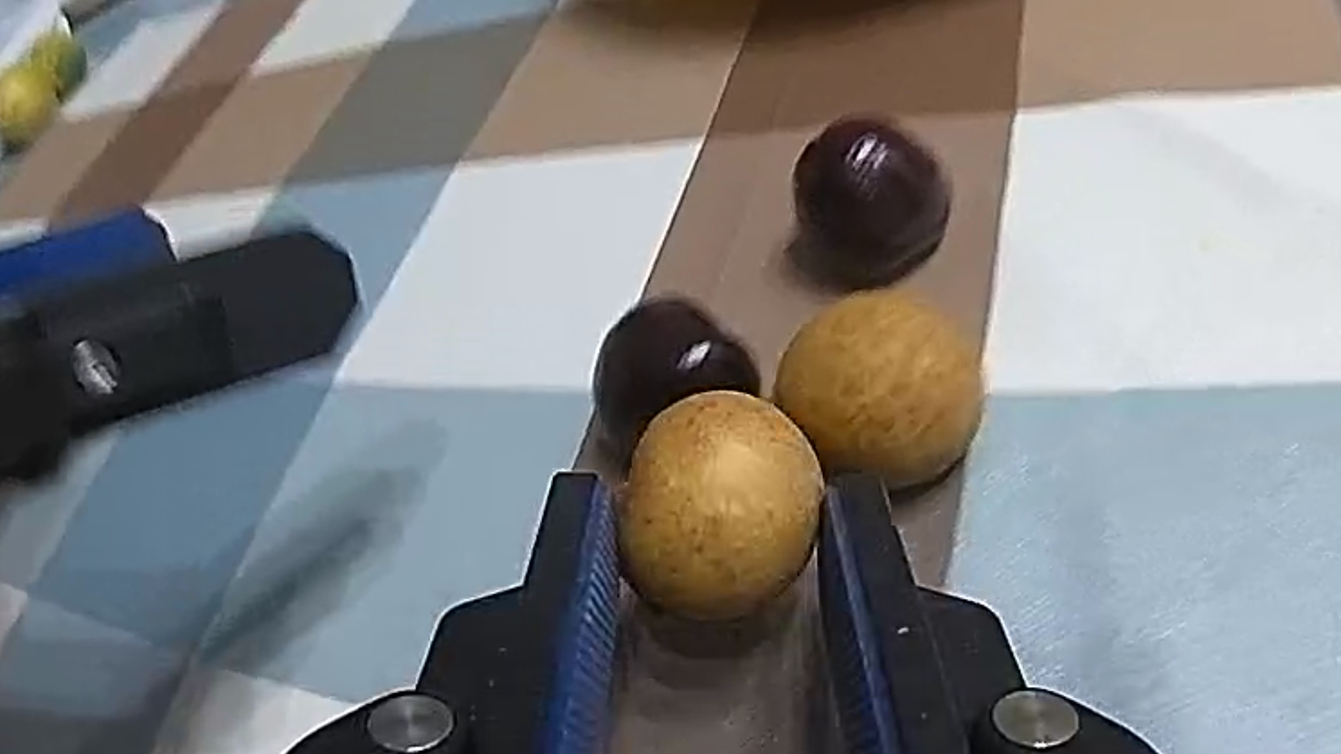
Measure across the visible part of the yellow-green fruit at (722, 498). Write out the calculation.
Physical size ≈ 2.5 cm
Edge pixels: (693, 617), (748, 397)
Size in the image = √((748 - 693)² + (617 - 397)²) = 227 px
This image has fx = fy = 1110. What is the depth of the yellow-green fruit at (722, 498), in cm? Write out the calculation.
Distance = focal length · physical size / size in the image = 1110 · 2.5 / 227 = 12.2 cm
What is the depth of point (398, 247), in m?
0.24
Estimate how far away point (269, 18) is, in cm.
39.1
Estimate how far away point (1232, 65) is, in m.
0.19
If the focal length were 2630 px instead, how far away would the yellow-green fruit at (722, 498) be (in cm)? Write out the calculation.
Distance = focal length · physical size / size in the image = 2630 · 2.5 / 227 = 29.0 cm
